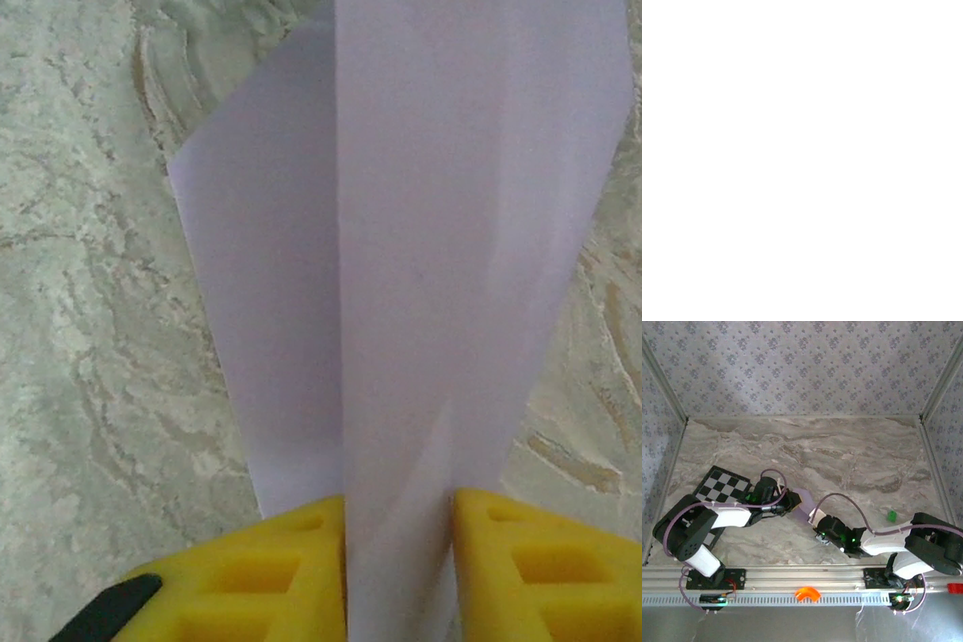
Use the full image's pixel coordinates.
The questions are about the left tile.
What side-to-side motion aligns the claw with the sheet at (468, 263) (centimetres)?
right by 1.5
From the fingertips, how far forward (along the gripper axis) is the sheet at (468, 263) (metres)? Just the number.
0.049
